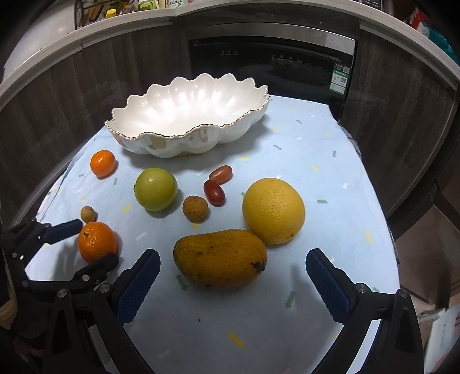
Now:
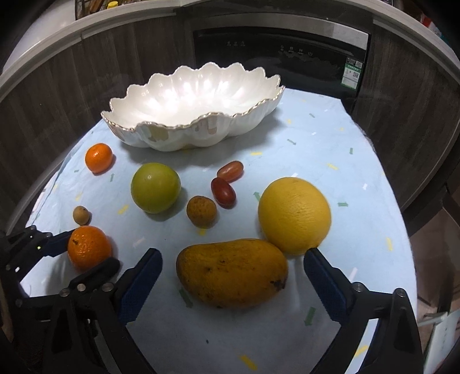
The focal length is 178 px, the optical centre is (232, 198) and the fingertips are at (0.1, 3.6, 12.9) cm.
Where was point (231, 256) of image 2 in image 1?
[218, 242]
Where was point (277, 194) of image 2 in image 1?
[256, 192]
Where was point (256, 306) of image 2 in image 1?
[240, 287]
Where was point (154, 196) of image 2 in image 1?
[154, 196]
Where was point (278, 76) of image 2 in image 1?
[265, 86]
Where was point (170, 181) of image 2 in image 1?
[168, 184]
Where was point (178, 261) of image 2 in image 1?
[175, 249]
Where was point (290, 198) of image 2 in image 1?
[266, 194]
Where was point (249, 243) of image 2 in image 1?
[233, 232]
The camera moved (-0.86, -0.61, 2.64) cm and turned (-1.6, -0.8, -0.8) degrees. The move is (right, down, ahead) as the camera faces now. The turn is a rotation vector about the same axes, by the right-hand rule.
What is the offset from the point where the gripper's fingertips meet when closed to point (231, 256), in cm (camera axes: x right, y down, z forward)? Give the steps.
Same point in image 1: (218, 242)
Lens distortion: small
With the camera's turn undone = (218, 242) rotated by (1.6, 0.8, 0.8) degrees = (220, 237)
Shift in y = 237 − 256 = -19 px
Pixels from centre = 237 − 198 = 39 px
Depth = (focal length × move down − pixels from centre × move ahead) ÷ shift = (178 × (-0.61) − 39 × 2.64) ÷ (-19) = (-108.58 − 102.96) ÷ (-19) = -211.54 ÷ (-19) = 11.1 cm
Right of the camera ≈ -0.1 cm
Down from the camera ≈ 3.8 cm
From the fingertips = (right, down, depth) − fingertips = (-0.1, 3.8, 11.1) − (0.1, 3.6, 12.9) = (-0.2, 0.2, -1.8) cm
If I closed now, would that point be between the fingertips? yes
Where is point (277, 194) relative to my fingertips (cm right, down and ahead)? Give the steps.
Same point in image 1: (256, 192)
Lens distortion: small
With the camera's turn undone = (256, 192) rotated by (1.6, 0.8, 0.8) degrees = (259, 187)
Shift in x = 259 − 277 = -18 px
Pixels from centre = 259 − 232 = 27 px
Depth = (focal length × move right − pixels from centre × move ahead) ÷ shift = (178 × (-0.86) − 27 × 2.64) ÷ (-18) = (-153.08 − 71.28) ÷ (-18) = -224.36 ÷ (-18) = 12.5 cm
Right of the camera = (x − centre x) × depth ÷ focal length = (277 − 232) × 12.5 ÷ 178 = 3.2 cm
Down from the camera = (y − centre y) × depth ÷ focal length = (194 − 198) × 12.5 ÷ 178 = -0.3 cm
From the fingertips = (right, down, depth) − fingertips = (3.2, -0.3, 12.5) − (0.1, 3.6, 12.9) = (3.1, -3.9, -0.4) cm
If I closed now, would that point be between the fingertips? no
